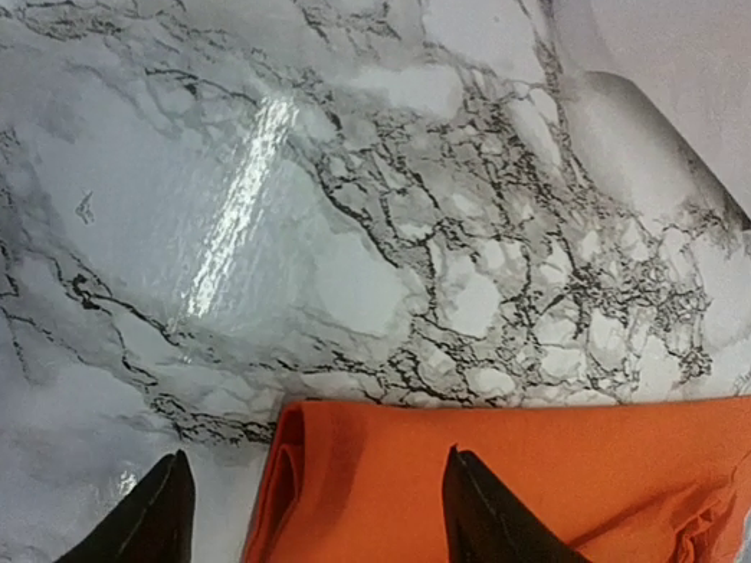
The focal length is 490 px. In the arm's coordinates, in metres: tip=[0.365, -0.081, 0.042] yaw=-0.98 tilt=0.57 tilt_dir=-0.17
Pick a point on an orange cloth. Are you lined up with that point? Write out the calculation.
Orange cloth: at (652, 483)
Spot straight below the gripper: (265, 417)
Offset right in the image ≈ 0.220 m
Offset up in the image ≈ -0.102 m
Image right, in the arm's axes = (cos(yaw), sin(yaw)) = (cos(-0.98), sin(-0.98)) = (0.557, -0.830)
Image up, in the arm's axes = (-sin(yaw), cos(yaw)) = (0.830, 0.557)
Move = offset right × image right + offset up × image up = 0.220 × (0.557, -0.830) + (-0.102) × (0.830, 0.557) = (0.038, -0.239) m
New position = tip + move = (0.365, -0.081) + (0.038, -0.239) = (0.403, -0.320) m
Distance to move = √(0.038² + (-0.239)²) = 0.242 m
Lined up (within 0.02 m)? 0.242 ≥ 0.02, so no
